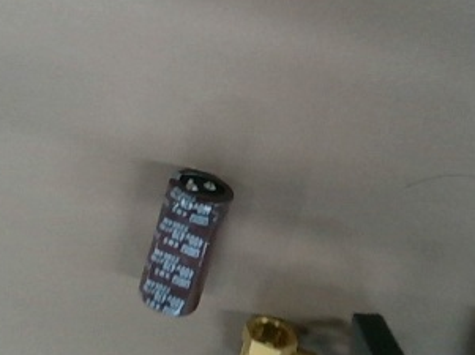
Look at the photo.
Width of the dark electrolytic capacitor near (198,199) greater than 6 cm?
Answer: no
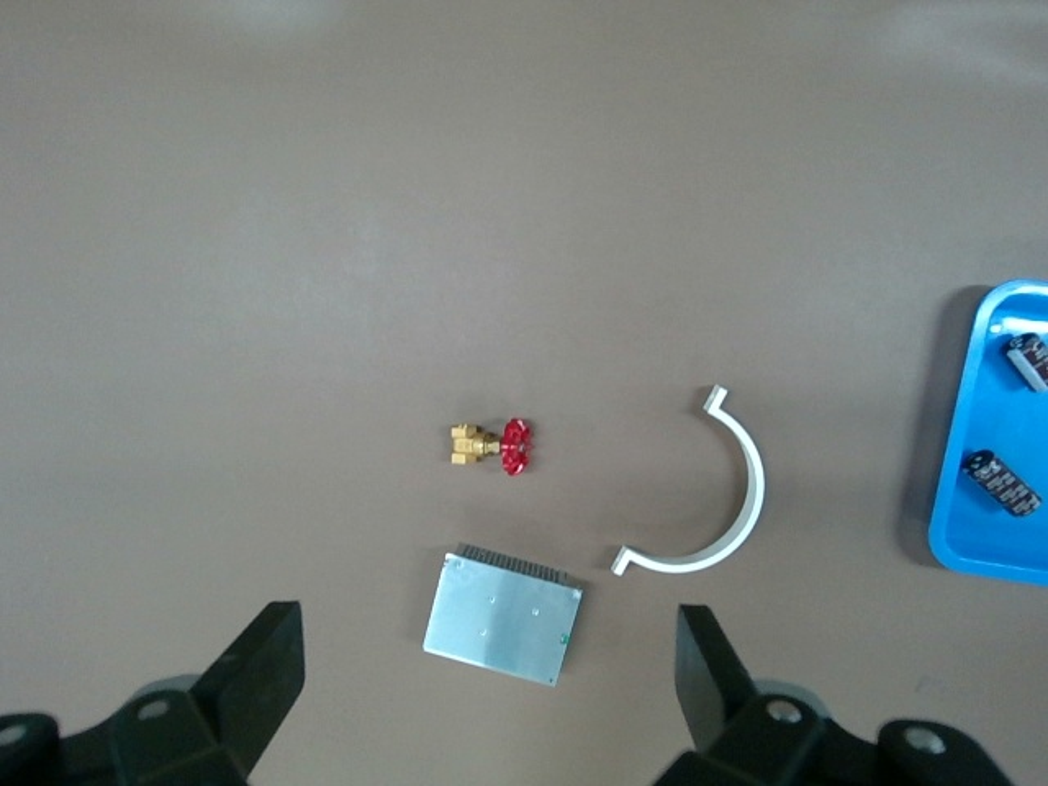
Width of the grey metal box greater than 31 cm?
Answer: no
